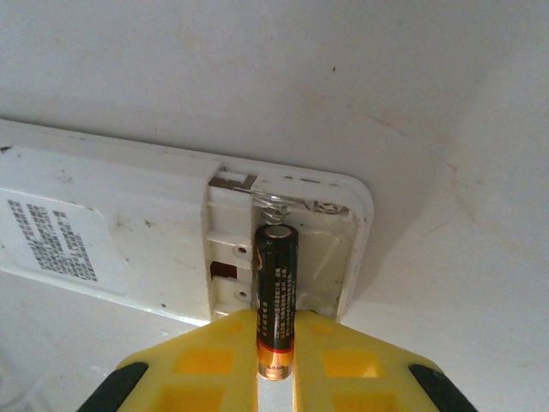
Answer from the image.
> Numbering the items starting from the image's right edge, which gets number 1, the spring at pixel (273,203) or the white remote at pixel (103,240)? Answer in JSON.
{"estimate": "the spring"}
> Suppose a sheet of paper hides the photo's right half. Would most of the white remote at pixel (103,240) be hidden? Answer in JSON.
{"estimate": "no"}
